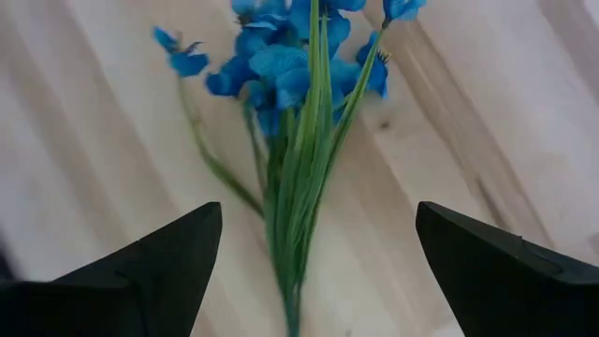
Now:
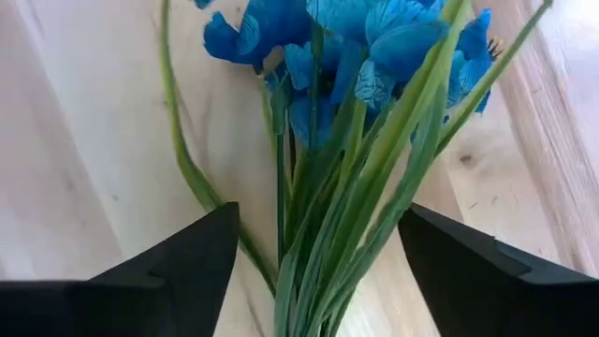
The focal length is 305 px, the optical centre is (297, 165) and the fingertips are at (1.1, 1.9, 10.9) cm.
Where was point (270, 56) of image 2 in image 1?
[244, 88]
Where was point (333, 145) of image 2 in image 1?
[281, 134]
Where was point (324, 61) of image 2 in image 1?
[268, 89]
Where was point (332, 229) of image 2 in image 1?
[287, 182]
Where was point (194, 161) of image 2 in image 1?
[210, 153]
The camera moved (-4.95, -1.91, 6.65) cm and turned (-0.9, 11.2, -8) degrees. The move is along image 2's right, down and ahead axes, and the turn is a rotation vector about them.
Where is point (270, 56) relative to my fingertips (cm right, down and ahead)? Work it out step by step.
Match in image 1: (244, 88)
Lens distortion: small
Without the rotation = (244, 88) rotated by (0.9, -11.2, 8) degrees = (192, 67)
Shift in x = 192 - 270 = -78 px
Pixels from centre = 192 - 297 = -105 px
Depth = (focal length * move right - pixels from centre * move ahead) / shift = (305 * (-4.95) - (-105) * 6.65) / (-78) = (-1509.75 - (-698.25)) / (-78) = -811.5 / (-78) = 10.4 cm
Right of the camera = (x - centre x) * depth / focal length = (270 - 297) * 10.4 / 305 = -0.9 cm
Down from the camera = (y - centre y) * depth / focal length = (56 - 165) * 10.4 / 305 = -3.7 cm
From the fingertips = (right, down, depth) - fingertips = (-0.9, -3.7, 10.4) - (1.1, 1.9, 10.9) = (-2.0, -5.6, -0.5) cm
Between the fingers? no
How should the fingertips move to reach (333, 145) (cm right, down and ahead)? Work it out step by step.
Match in image 1: (281, 134)
Lens distortion: small
Without the rotation = (281, 134) rotated by (0.9, -11.2, 8) degrees = (225, 122)
Shift in x = 225 - 333 = -108 px
Pixels from centre = 225 - 297 = -72 px
Depth = (focal length * move right - pixels from centre * move ahead) / shift = (305 * (-4.95) - (-72) * 6.65) / (-108) = (-1509.75 - (-478.8)) / (-108) = -1030.95 / (-108) = 9.5 cm
Right of the camera = (x - centre x) * depth / focal length = (333 - 297) * 9.5 / 305 = 1.1 cm
Down from the camera = (y - centre y) * depth / focal length = (145 - 165) * 9.5 / 305 = -0.6 cm
From the fingertips = (right, down, depth) - fingertips = (1.1, -0.6, 9.5) - (1.1, 1.9, 10.9) = (0.0, -2.5, -1.4) cm
Between the fingers? no
